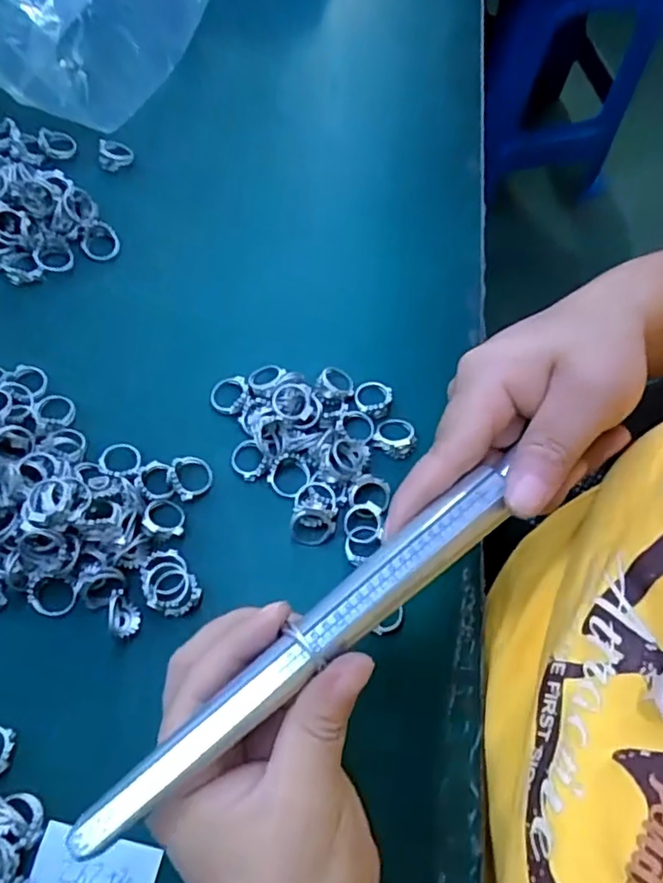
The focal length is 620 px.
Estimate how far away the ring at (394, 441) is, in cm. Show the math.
Opposite edges: (371, 439), (416, 439)
Real span ≈ 2.5 cm
Span in the image = 416 - 371 = 45 px
Depth = focal length × real span / span in the image = 620 × 2.5 / 45 = 34.4 cm
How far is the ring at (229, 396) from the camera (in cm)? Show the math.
Opposite edges: (230, 377), (230, 416)
Real span ≈ 2.2 cm
Span in the image = 416 - 377 = 39 px
Depth = focal length × real span / span in the image = 620 × 2.2 / 39 = 35.0 cm
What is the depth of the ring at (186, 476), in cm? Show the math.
Opposite edges: (167, 477), (213, 477)
Real span ≈ 2.5 cm
Span in the image = 213 - 167 = 46 px
Depth = focal length × real span / span in the image = 620 × 2.5 / 46 = 33.7 cm
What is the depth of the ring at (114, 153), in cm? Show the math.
Opposite edges: (98, 155), (134, 155)
Real span ≈ 2.5 cm
Span in the image = 134 - 98 = 36 px
Depth = focal length × real span / span in the image = 620 × 2.5 / 36 = 43.1 cm
